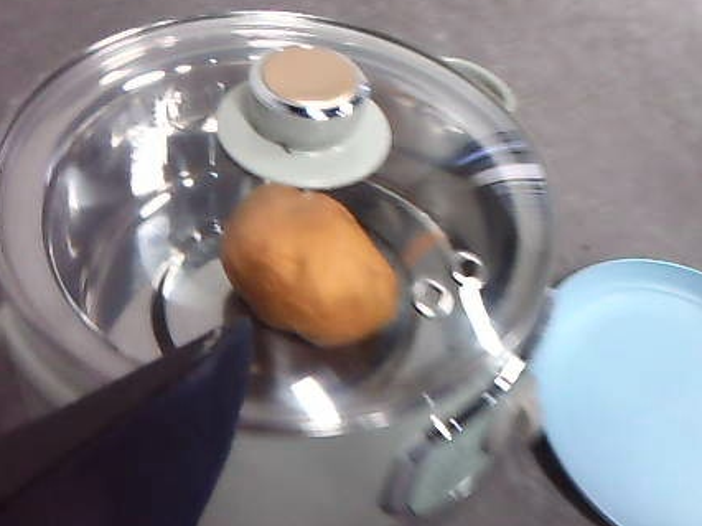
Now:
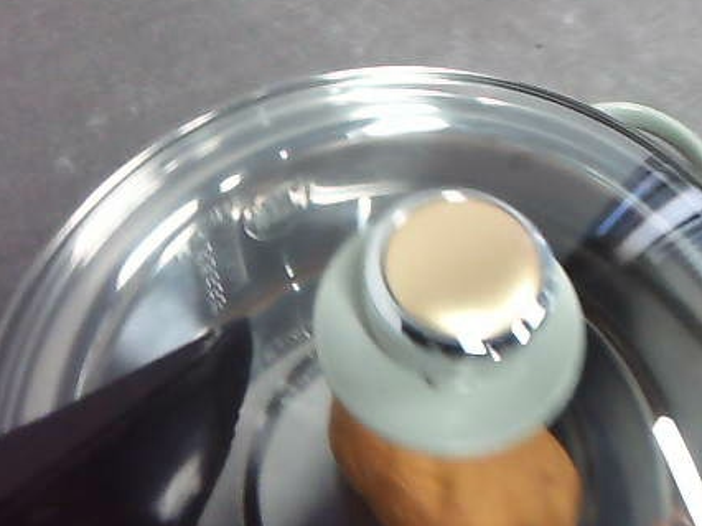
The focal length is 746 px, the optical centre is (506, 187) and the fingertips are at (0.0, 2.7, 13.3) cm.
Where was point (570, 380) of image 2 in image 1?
[376, 163]
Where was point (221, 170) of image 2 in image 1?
[176, 60]
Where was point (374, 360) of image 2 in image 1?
[256, 139]
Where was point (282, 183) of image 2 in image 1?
[207, 86]
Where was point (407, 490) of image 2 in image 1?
[273, 267]
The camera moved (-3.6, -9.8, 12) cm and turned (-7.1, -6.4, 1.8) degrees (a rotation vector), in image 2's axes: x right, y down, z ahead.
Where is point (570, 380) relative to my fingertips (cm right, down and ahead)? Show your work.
Same point in image 1: (376, 163)
Lens distortion: small
With the camera's turn undone = (376, 163) rotated by (7.1, 6.4, -1.8) degrees = (458, 73)
Disparity in y = 73 - 380 = -307 px
Pixels from centre = 73 - 187 = -114 px
Depth = (focal length * move down - pixels from centre * move ahead) / disparity = (746 * (-9.8) - (-114) * 12) / (-307) = (-7310.8 - (-1368)) / (-307) = -5942.8 / (-307) = 19.4 cm
Right of the camera = (x - centre x) * depth / focal length = (570 - 506) * 19.4 / 746 = 1.7 cm
Down from the camera = (y - centre y) * depth / focal length = (380 - 187) * 19.4 / 746 = 5.0 cm
From the fingertips = (right, down, depth) - fingertips = (1.7, 5.0, 19.4) - (0.0, 2.7, 13.3) = (1.7, 2.3, 6.1) cm
Between the fingers? no
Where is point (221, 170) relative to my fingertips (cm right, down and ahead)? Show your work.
Same point in image 1: (176, 60)
Lens distortion: small
With the camera's turn undone = (176, 60) rotated by (7.1, 6.4, -1.8) degrees = (259, -21)
Disparity in y = -21 - 170 = -191 px
Pixels from centre = -21 - 187 = -208 px
Depth = (focal length * move down - pixels from centre * move ahead) / disparity = (746 * (-9.8) - (-208) * 12) / (-191) = (-7310.8 - (-2496)) / (-191) = -4814.8 / (-191) = 25.2 cm
Right of the camera = (x - centre x) * depth / focal length = (221 - 506) * 25.2 / 746 = -9.6 cm
Down from the camera = (y - centre y) * depth / focal length = (170 - 187) * 25.2 / 746 = -0.6 cm
From the fingertips = (right, down, depth) - fingertips = (-9.6, -0.6, 25.2) - (0.0, 2.7, 13.3) = (-9.6, -3.3, 11.9) cm
Between the fingers? no
